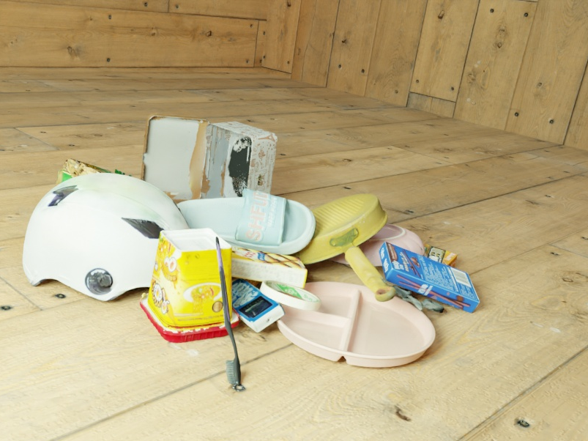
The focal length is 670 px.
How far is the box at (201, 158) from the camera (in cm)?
135.2
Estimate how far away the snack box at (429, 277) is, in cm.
107.0
